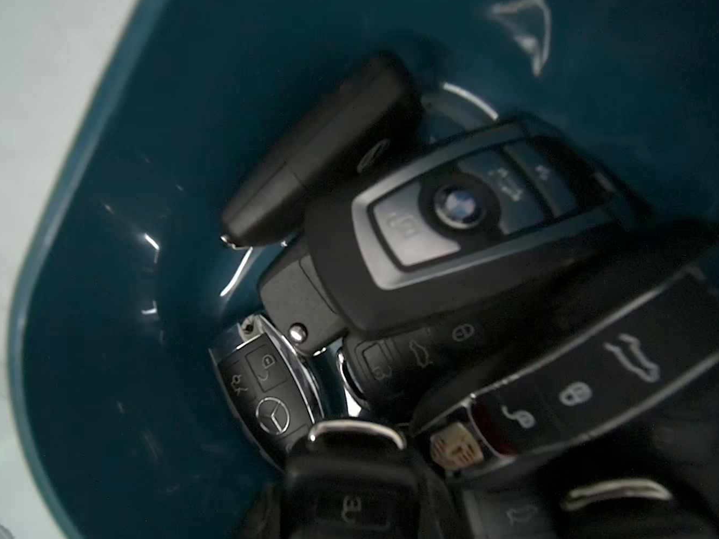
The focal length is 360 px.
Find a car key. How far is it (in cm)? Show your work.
Location: (363, 119)
Opposite edges: (224, 241), (410, 79)
Size in pixels = sqrt((410 - 224)**2 + (241 - 79)**2) = 247 px
Real size ~ 6.1 cm
Distance = focal length * real size / size in pixels = 360 * 6.1 / 247 = 8.9 cm
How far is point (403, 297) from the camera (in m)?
0.072
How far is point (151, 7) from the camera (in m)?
0.065
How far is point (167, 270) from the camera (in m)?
0.110
